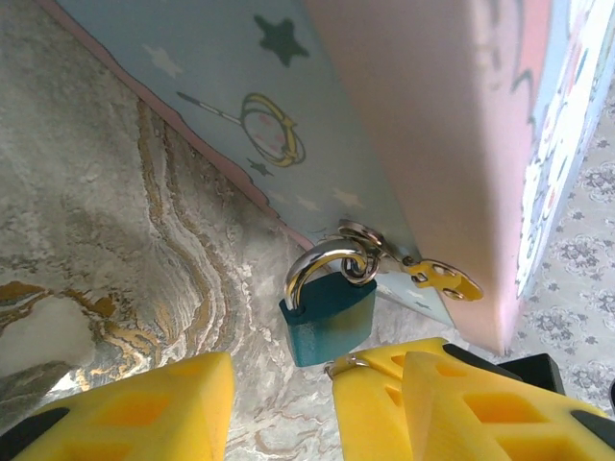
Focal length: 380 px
distance from camera to the point at (391, 386) in centimetres? Digits only. Answer: 12.0
Depth reading at the point at (3, 258) in centimetres? Digits only. Answer: 7.0
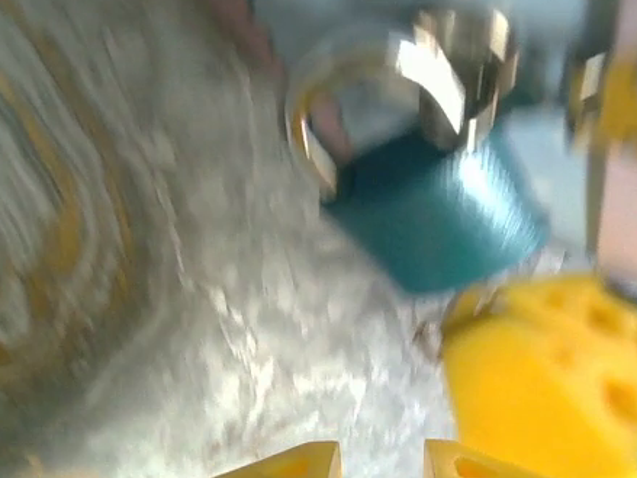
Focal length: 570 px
distance from camera to the point at (370, 295) in centimetres? Digits only. Answer: 17.2
Depth reading at the point at (389, 148) in centimetres? Digits only. Answer: 7.5
